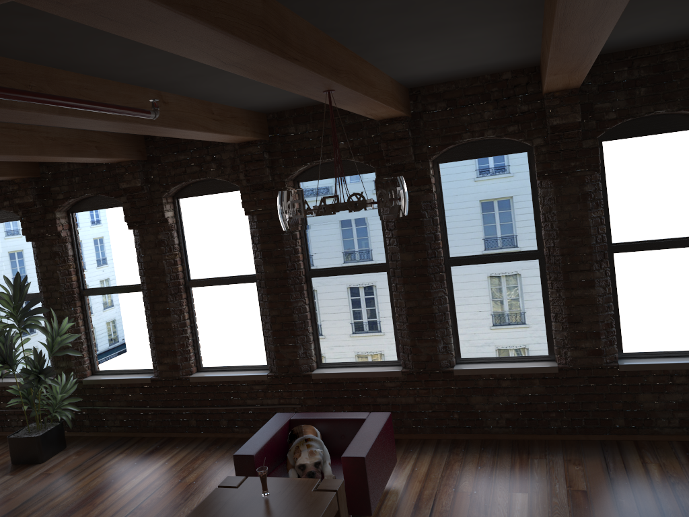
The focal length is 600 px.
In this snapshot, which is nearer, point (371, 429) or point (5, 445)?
point (371, 429)

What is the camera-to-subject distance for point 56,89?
3.35 metres

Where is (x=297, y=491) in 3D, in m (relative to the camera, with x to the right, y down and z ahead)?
(-0.32, 1.75, 3.99)

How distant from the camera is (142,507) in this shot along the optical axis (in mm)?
5201

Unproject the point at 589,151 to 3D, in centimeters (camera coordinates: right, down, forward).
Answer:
(212, -68, 516)

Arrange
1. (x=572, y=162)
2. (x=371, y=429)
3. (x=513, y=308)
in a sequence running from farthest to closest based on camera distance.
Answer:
1. (x=513, y=308)
2. (x=572, y=162)
3. (x=371, y=429)

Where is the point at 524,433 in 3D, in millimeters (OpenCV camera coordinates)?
(1690, 1899, 5598)

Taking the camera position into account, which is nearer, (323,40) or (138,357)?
(323,40)

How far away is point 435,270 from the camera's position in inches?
226

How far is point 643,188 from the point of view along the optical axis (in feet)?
17.3

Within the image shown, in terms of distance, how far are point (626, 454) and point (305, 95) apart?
159 inches

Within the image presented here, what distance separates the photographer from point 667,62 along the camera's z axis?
4.93m

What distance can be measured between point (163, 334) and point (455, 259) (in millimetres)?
3366

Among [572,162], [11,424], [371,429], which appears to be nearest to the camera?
[371,429]

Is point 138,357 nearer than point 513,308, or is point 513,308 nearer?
point 513,308

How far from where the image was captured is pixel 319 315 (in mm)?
6295

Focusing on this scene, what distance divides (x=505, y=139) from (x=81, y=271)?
202 inches

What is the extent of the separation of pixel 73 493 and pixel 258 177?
11.4 feet

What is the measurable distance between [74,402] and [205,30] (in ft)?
20.9

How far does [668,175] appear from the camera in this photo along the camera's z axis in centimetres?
521

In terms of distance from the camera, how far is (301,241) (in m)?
6.26

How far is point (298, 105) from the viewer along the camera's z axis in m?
5.75

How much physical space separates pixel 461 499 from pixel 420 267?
2064 millimetres
